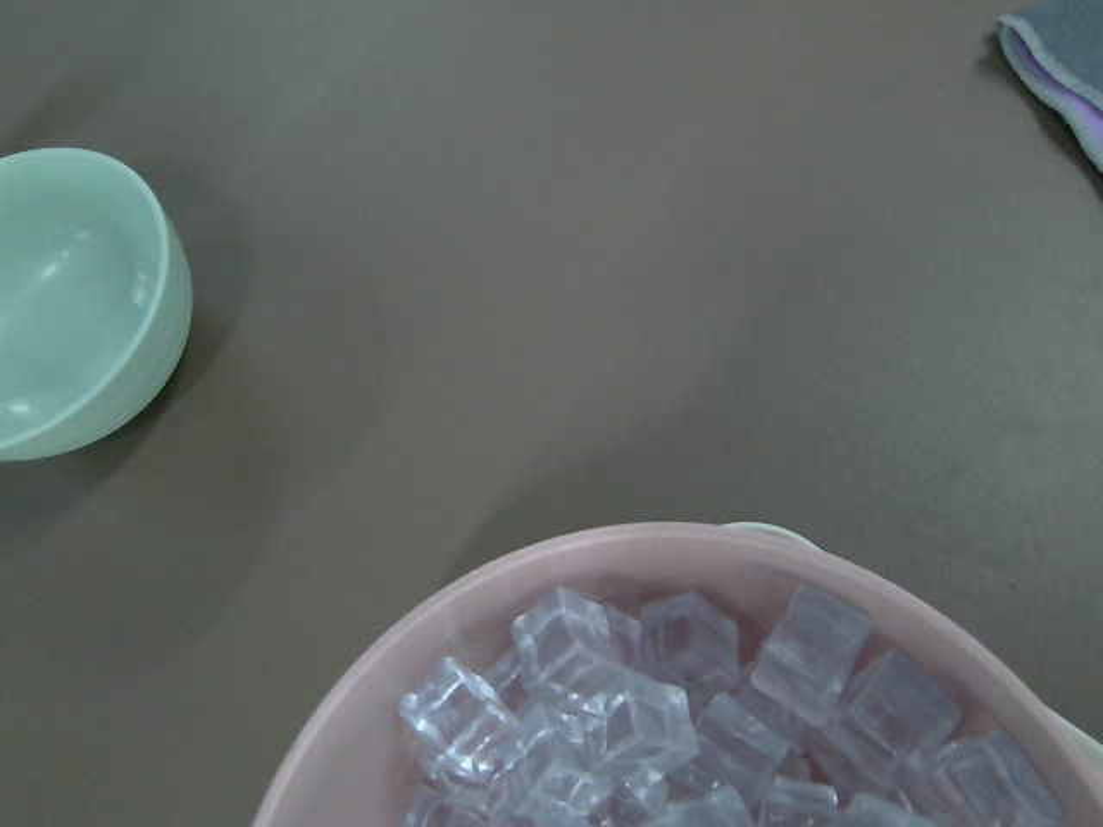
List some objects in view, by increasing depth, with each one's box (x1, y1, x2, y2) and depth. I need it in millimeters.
- clear plastic cube: [905, 731, 1067, 827], 183 mm
- clear plastic cube: [810, 651, 960, 791], 195 mm
- clear plastic cube: [750, 586, 872, 725], 200 mm
- pink bowl: [253, 524, 1103, 827], 207 mm
- clear plastic cube: [670, 694, 789, 806], 210 mm
- clear plastic cube: [489, 736, 614, 827], 211 mm
- clear plastic cube: [588, 670, 700, 777], 213 mm
- clear plastic cube: [400, 658, 520, 782], 216 mm
- clear plastic cube: [641, 591, 741, 710], 217 mm
- clear plastic cube: [512, 588, 624, 712], 217 mm
- clear plastic cube: [484, 648, 529, 713], 222 mm
- clear plastic cube: [603, 603, 641, 668], 223 mm
- light green bowl: [0, 148, 191, 460], 358 mm

